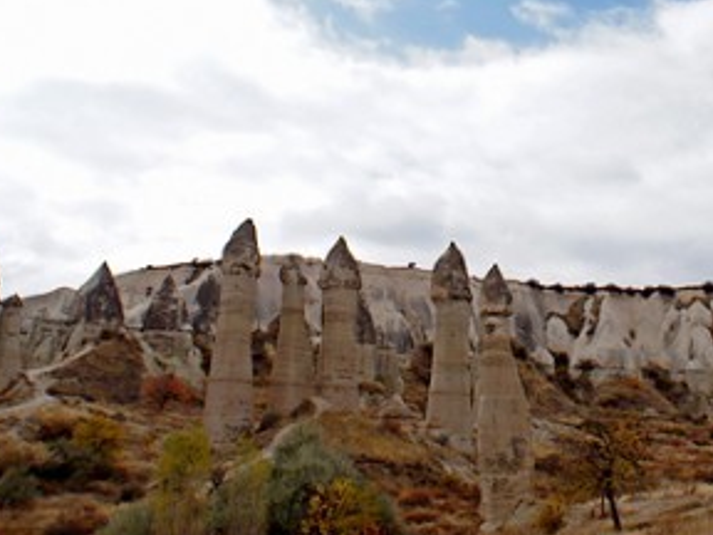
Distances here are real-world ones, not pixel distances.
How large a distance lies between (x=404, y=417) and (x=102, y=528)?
22.7 metres

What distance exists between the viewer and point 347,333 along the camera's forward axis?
53.5 metres

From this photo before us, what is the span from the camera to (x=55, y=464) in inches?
1690

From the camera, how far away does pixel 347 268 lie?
5506cm

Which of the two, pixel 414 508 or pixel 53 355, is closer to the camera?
pixel 414 508

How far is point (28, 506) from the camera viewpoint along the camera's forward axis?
1493 inches

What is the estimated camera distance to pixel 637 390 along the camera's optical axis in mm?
78276

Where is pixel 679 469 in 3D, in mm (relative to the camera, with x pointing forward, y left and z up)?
(44342, -13938, -8729)

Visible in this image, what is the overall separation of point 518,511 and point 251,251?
71.7 ft

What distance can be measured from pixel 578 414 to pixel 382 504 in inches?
1576

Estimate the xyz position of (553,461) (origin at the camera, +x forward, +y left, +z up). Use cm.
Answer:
(4869, -923, -895)

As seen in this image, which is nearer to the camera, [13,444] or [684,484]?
[684,484]

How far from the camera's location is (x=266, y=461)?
30.4 m

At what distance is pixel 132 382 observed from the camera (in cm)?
6665

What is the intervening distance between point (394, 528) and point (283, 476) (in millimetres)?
3528

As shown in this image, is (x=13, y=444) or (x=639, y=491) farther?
(x=13, y=444)

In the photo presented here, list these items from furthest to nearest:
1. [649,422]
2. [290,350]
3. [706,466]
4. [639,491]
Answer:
[649,422]
[290,350]
[706,466]
[639,491]

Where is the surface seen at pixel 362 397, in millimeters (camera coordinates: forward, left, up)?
(60431, -688, -7100)

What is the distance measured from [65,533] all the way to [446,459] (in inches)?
728

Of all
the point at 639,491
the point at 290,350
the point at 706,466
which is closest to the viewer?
the point at 639,491

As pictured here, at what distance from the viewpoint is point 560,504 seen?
94.8 ft

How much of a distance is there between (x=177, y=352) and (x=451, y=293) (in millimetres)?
32262

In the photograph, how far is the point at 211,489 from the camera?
32.3m
